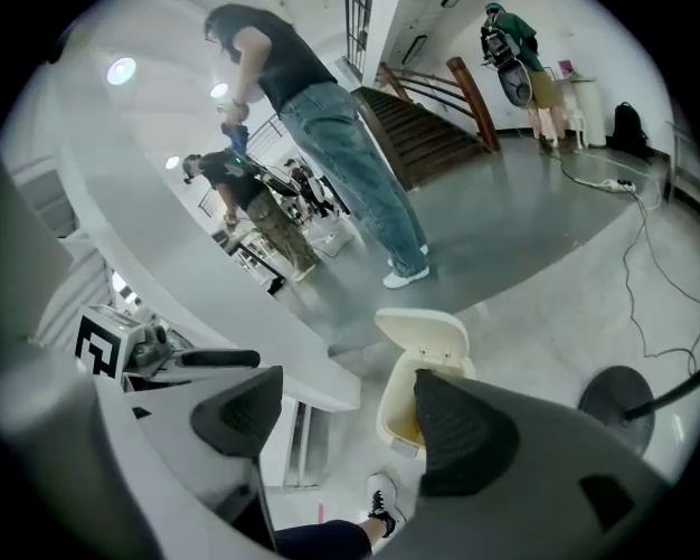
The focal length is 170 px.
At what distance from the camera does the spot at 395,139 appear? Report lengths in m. Depth: 2.342 meters.
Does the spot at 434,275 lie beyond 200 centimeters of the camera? No
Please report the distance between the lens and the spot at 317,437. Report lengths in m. The camera is 0.742 meters from the spot at 317,437.
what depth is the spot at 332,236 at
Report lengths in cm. Approximately 225.7 centimeters.
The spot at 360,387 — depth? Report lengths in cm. Estimated at 84.0 centimeters.
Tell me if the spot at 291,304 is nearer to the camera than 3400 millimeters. Yes
